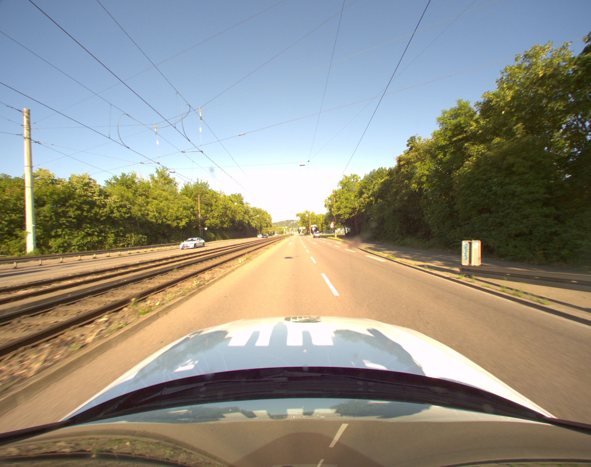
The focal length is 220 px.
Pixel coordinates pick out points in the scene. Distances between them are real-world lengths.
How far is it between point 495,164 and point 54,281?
17.6 meters

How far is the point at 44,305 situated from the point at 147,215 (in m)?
39.0

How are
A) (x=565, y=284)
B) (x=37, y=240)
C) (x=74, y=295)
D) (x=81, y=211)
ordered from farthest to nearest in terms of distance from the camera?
(x=81, y=211), (x=37, y=240), (x=74, y=295), (x=565, y=284)

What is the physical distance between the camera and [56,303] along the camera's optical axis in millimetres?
4675

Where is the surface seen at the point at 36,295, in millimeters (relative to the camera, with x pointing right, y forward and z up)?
(-6053, 5084, -1436)

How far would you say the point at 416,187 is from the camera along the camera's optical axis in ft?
65.1

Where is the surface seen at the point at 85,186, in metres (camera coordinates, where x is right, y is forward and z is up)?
(-24.16, 24.91, 5.11)

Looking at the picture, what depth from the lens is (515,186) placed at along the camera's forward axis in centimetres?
859

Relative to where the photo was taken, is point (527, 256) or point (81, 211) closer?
point (527, 256)

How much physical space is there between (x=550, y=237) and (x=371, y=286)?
7.97 metres

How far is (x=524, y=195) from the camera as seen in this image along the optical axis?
8.43m

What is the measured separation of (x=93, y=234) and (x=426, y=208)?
33.3 metres

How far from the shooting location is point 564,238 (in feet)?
24.8

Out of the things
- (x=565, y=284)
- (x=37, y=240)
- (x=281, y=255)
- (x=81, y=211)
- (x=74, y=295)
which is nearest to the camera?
(x=565, y=284)

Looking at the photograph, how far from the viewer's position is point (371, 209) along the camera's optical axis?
95.9 feet

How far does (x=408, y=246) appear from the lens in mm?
17832

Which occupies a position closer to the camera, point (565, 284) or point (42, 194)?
point (565, 284)

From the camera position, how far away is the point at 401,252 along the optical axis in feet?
44.8

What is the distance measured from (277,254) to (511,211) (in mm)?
12317

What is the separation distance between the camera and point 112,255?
2038 centimetres

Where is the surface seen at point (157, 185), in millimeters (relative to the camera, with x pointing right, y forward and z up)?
(-29645, 46034, 9514)

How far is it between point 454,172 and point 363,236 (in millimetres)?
28323

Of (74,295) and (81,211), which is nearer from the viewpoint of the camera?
(74,295)
